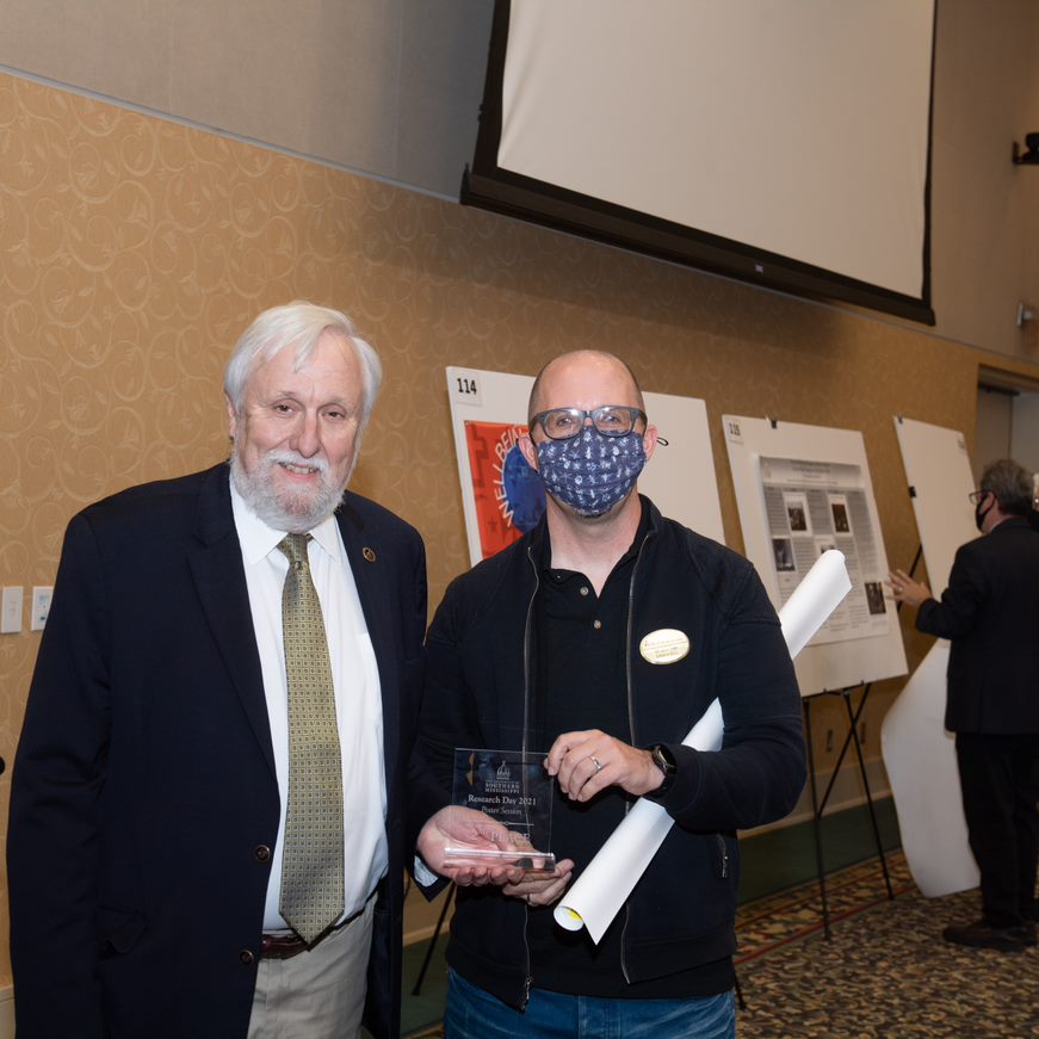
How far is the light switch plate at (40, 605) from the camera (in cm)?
318.0
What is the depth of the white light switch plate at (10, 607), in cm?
311.9
